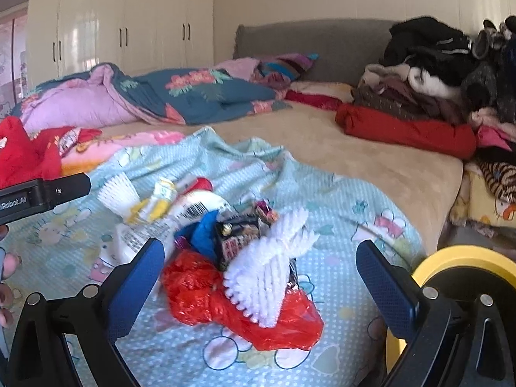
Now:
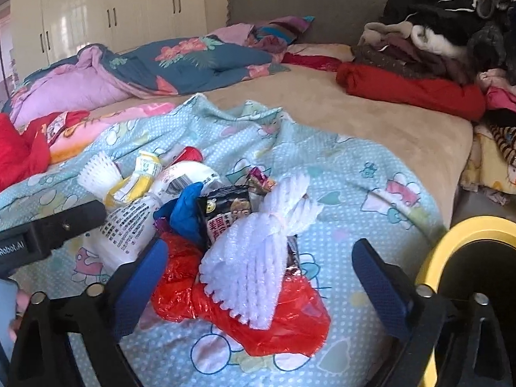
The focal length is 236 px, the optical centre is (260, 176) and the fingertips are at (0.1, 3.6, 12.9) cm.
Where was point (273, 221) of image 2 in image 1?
[279, 244]
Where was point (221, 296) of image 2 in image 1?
[239, 297]
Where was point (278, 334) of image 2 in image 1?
[281, 333]
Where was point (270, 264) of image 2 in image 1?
[276, 277]
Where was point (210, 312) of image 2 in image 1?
[224, 315]
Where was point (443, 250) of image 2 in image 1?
[421, 274]
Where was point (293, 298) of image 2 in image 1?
[292, 307]
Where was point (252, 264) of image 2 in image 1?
[261, 276]
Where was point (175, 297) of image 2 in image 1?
[195, 302]
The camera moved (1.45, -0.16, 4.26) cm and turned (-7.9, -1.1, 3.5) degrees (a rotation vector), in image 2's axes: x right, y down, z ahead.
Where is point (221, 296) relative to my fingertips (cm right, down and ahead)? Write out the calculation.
Same point in image 1: (239, 297)
Lens distortion: large, but it mostly cancels out here
With the camera's turn undone = (239, 297) rotated by (7.9, 1.1, -3.5) degrees = (251, 259)
Parallax in y = 259 - 296 = -37 px
Pixels from centre = 259 - 176 = 83 px
Depth = (focal length * move down - pixels from centre * move ahead) / parallax = (236 * (-0.16) - 83 * 4.26) / (-37) = (-37.76 - 353.58) / (-37) = -391.34 / (-37) = 10.6 cm
Right of the camera ~ -1.9 cm
Down from the camera ~ 6.0 cm
Offset = (right, down, depth) - fingertips = (-1.9, 6.0, 10.6) - (0.1, 3.6, 12.9) = (-2.0, 2.4, -2.3) cm
Between the fingers? maybe
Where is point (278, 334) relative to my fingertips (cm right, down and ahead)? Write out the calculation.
Same point in image 1: (281, 333)
Lens distortion: large, but it mostly cancels out here
With the camera's turn undone = (281, 333) rotated by (7.9, 1.1, -3.5) degrees = (292, 289)
Parallax in y = 289 - 334 = -45 px
Pixels from centre = 289 - 176 = 113 px
Depth = (focal length * move down - pixels from centre * move ahead) / parallax = (236 * (-0.16) - 113 * 4.26) / (-45) = (-37.76 - 481.38) / (-45) = -519.14 / (-45) = 11.5 cm
Right of the camera ~ 1.1 cm
Down from the camera ~ 9.2 cm
Offset = (right, down, depth) - fingertips = (1.1, 9.2, 11.5) - (0.1, 3.6, 12.9) = (1.0, 5.6, -1.4) cm
Between the fingers? no
